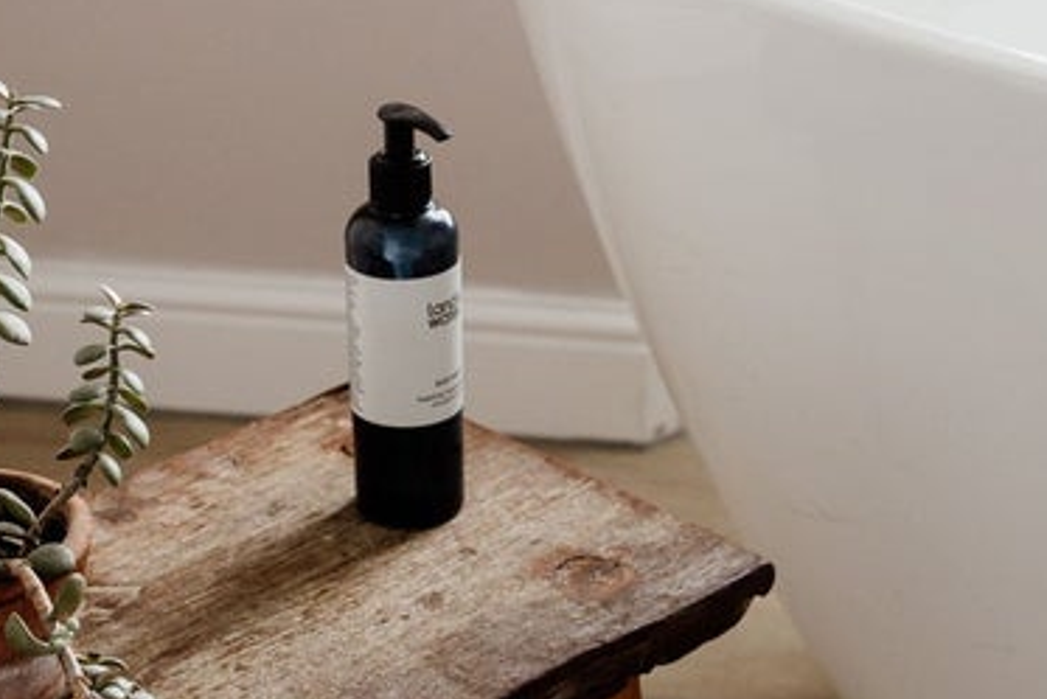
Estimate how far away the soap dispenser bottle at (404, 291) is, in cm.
109.7
